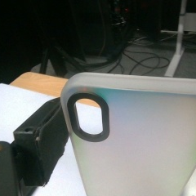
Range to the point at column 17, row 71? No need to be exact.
approximately 1.5 metres
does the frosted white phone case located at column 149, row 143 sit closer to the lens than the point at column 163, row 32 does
yes
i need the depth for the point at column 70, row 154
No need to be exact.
approximately 0.4 metres
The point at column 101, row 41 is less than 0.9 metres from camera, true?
no
